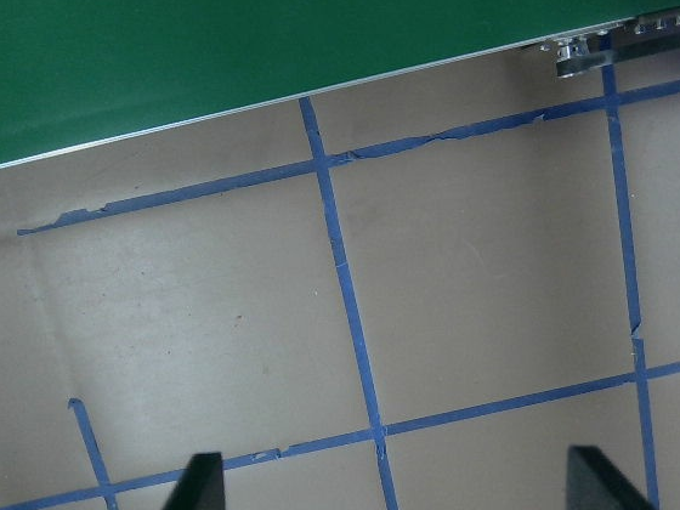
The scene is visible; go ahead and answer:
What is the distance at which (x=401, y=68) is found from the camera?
367 mm

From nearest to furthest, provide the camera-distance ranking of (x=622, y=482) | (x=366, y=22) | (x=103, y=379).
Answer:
(x=622, y=482) → (x=366, y=22) → (x=103, y=379)

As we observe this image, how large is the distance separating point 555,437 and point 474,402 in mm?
83

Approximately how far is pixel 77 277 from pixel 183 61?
0.684 ft

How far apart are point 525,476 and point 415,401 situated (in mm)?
127

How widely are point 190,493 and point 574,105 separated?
0.43 metres

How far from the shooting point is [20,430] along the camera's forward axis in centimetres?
48.9

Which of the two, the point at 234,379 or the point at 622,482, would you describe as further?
the point at 234,379

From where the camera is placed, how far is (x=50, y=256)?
0.46 metres

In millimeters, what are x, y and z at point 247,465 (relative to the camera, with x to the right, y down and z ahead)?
(-82, 187, 501)

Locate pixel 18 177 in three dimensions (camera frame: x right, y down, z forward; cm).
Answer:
(-25.3, -6.1, 44.9)

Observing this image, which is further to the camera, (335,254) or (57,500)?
(57,500)

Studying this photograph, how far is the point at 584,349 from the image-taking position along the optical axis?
0.49 meters

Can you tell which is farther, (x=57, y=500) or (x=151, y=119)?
(x=57, y=500)

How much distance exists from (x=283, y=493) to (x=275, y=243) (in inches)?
8.96

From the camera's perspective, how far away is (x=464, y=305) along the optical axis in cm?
47.7

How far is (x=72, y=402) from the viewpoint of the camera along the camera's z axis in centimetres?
48.5

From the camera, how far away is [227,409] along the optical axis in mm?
490

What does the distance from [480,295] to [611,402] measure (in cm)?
15.8

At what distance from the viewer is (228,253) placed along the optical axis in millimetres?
464

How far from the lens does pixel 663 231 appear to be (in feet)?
1.54

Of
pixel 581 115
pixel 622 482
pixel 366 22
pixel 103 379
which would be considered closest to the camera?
pixel 622 482

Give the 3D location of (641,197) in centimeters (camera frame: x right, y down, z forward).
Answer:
(25.0, -4.8, 46.3)
